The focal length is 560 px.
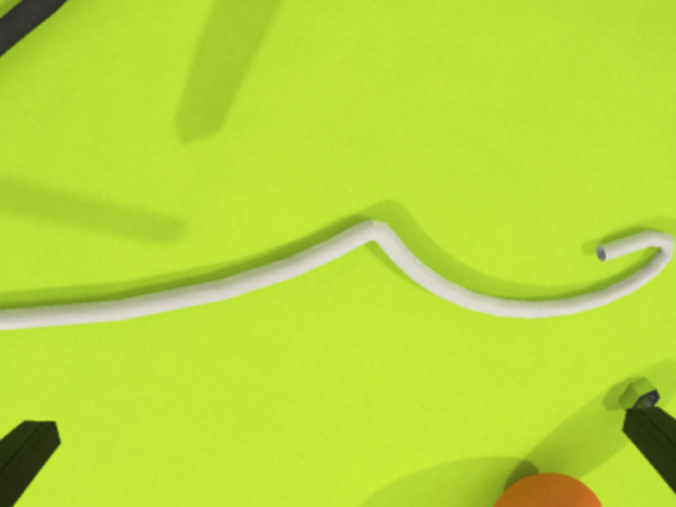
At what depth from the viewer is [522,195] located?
0.123 m

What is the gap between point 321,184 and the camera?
0.111 meters

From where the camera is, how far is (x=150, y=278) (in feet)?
0.367

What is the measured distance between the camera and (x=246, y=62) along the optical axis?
9.7cm

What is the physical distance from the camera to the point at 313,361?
132mm

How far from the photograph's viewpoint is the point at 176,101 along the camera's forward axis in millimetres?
97

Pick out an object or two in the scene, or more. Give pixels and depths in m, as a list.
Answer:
- nut (638, 393): 0.165 m
